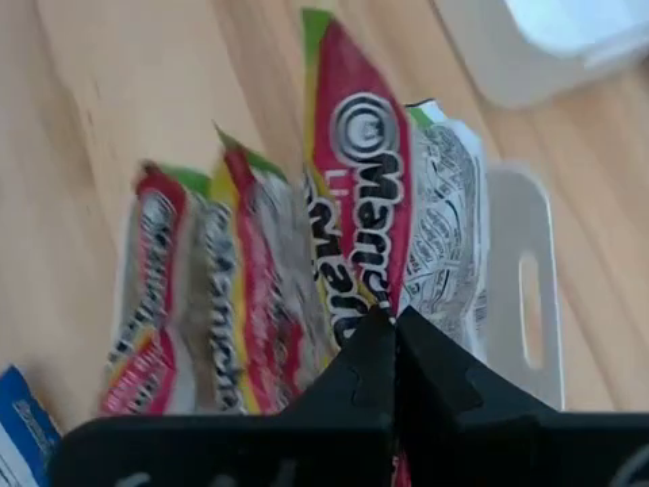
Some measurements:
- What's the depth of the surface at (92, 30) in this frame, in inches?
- 12.8 inches
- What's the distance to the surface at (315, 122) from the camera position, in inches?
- 4.4 inches
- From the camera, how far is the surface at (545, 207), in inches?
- 10.8 inches
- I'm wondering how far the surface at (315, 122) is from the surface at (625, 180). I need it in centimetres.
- 26.4 centimetres
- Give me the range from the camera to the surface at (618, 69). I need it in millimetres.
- 288 millimetres
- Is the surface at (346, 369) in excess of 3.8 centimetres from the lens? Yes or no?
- Yes
